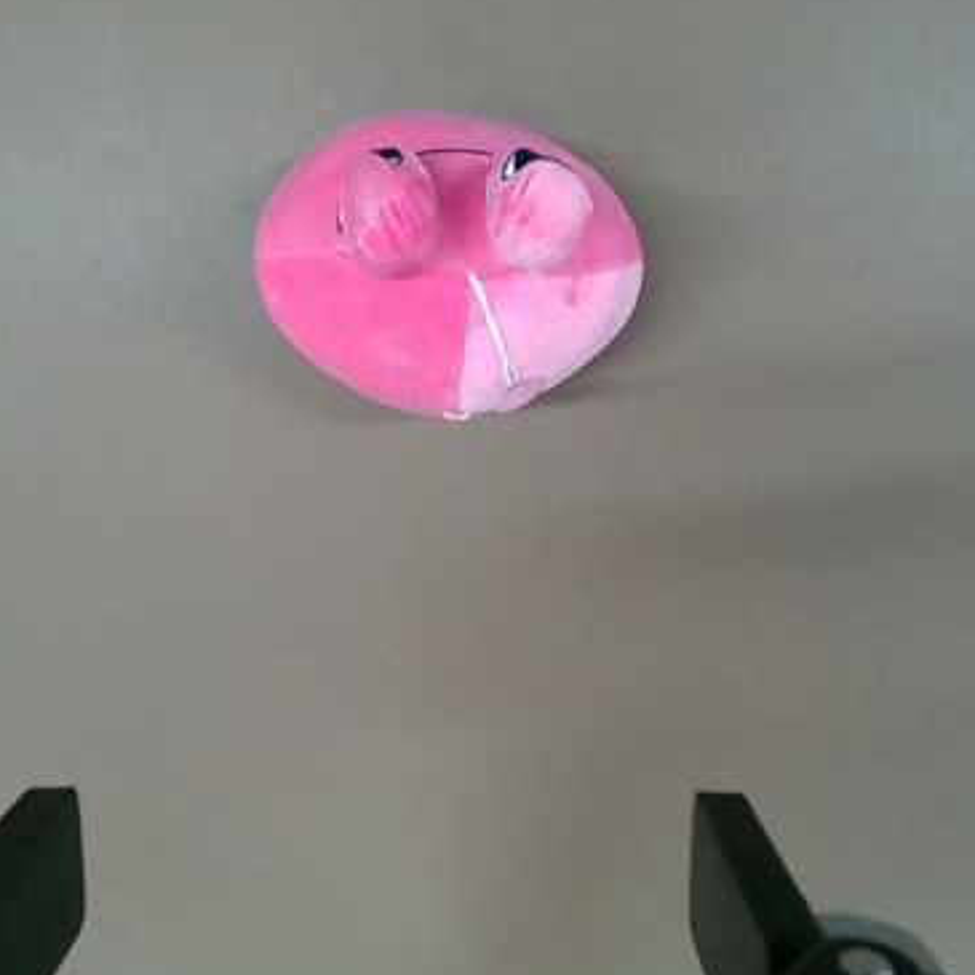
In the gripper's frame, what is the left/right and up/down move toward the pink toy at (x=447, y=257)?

right by 0.8 cm, up by 12.5 cm

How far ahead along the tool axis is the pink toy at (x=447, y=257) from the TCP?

29.6 cm

